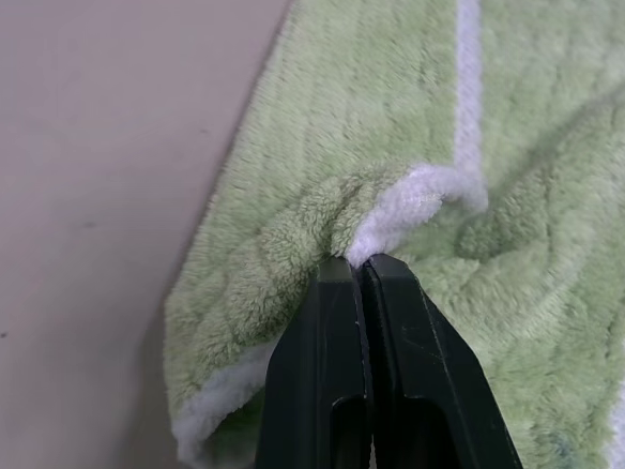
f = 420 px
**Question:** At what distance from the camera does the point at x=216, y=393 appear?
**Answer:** Seen from the camera, the point at x=216, y=393 lies at a depth of 9 cm.

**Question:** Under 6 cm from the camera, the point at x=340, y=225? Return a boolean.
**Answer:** false

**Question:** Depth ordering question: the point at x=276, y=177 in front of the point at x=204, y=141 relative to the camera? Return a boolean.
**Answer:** true

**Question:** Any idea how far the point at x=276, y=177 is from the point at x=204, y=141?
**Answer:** The direct distance between the point at x=276, y=177 and the point at x=204, y=141 works out to 4 cm.

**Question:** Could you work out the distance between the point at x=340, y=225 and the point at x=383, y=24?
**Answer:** Measured in 3D, the distance from the point at x=340, y=225 to the point at x=383, y=24 is 8 cm.

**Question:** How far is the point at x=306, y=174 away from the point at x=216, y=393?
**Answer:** As the crow flies, the point at x=306, y=174 to the point at x=216, y=393 is 6 cm.

